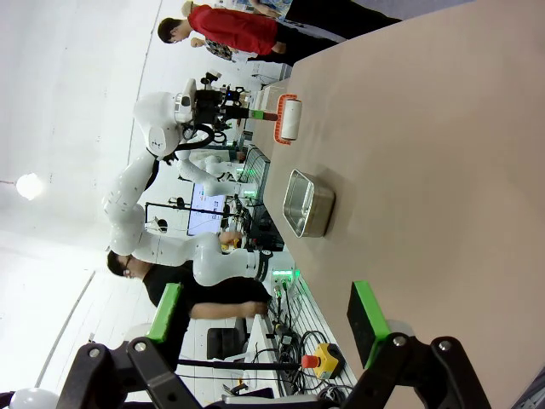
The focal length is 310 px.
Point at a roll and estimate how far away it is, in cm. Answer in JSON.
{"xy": [294, 106], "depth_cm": 76.9}
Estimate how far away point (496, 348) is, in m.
0.230
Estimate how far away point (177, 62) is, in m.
3.382
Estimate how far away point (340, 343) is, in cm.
53.1
